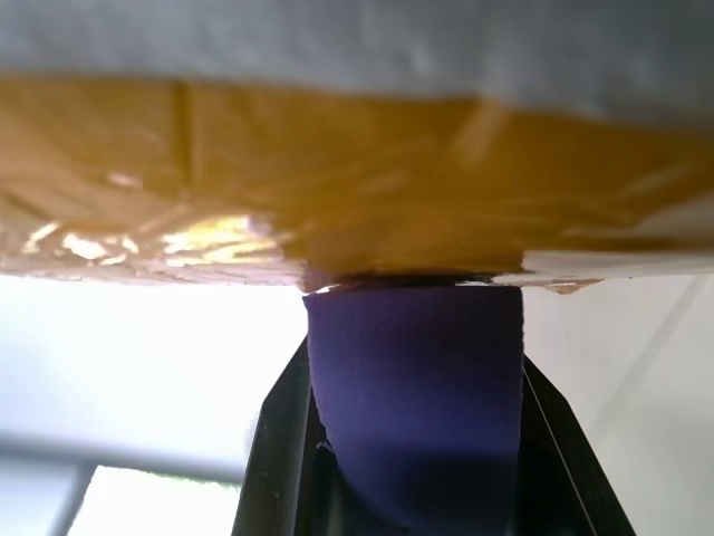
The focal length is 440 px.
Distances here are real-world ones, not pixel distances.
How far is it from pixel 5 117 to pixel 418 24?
4.0 centimetres

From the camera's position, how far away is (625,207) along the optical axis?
4.9cm

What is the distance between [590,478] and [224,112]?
0.216 ft

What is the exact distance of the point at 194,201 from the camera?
50mm

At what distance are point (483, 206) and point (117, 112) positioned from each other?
0.126 ft

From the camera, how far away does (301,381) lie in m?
0.07

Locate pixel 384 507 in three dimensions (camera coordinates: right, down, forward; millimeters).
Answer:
(4, 34, 63)

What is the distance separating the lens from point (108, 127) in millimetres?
42

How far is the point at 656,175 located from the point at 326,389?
4.8 centimetres

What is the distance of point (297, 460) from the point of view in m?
0.06

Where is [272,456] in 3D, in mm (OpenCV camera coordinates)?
(-12, 27, 62)

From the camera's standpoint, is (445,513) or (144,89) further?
(445,513)

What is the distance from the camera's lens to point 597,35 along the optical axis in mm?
38

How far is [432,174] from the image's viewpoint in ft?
0.15

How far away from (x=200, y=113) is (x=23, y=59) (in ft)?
0.05

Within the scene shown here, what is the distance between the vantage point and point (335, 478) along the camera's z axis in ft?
0.21

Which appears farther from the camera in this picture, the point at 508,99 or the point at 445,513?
the point at 445,513

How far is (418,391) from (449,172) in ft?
0.10

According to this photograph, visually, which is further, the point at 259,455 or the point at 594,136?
the point at 259,455

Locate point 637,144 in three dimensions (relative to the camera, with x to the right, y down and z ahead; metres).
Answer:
(0.028, -0.012, 0.043)

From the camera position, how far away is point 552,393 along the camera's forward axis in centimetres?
7.3
